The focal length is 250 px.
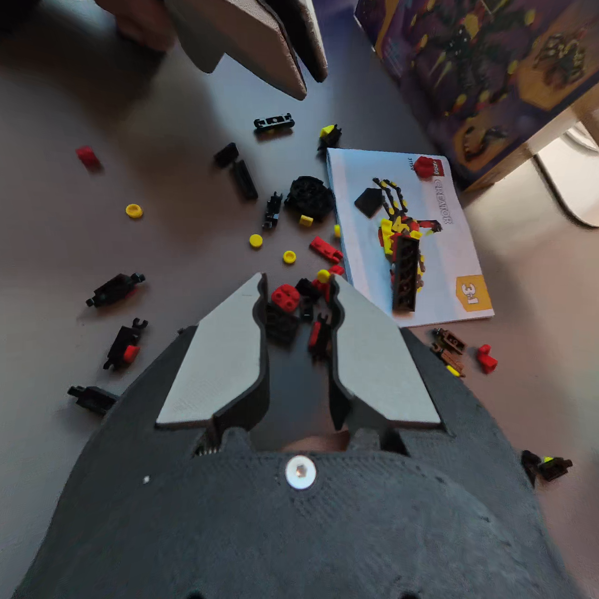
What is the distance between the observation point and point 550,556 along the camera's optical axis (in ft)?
0.141

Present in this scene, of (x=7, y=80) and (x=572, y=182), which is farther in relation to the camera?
(x=572, y=182)

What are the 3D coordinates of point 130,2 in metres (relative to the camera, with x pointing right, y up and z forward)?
(-0.094, 0.165, 0.139)

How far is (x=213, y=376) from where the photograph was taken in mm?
74

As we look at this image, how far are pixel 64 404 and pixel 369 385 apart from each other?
14.3cm

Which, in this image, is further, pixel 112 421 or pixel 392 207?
pixel 392 207

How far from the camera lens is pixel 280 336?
142mm

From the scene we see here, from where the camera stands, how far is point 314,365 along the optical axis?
14.8 cm

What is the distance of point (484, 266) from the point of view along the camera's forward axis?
0.629 ft

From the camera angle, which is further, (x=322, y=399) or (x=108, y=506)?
(x=322, y=399)

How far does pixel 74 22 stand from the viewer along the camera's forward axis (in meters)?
0.174

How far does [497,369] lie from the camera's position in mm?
171

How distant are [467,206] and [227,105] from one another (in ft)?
0.659

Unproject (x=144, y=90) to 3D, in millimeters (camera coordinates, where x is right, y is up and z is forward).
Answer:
(-106, 143, 172)

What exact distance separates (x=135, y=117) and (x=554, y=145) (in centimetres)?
36.0

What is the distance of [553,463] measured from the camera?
0.154 metres

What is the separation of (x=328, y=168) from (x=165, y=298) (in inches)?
5.60
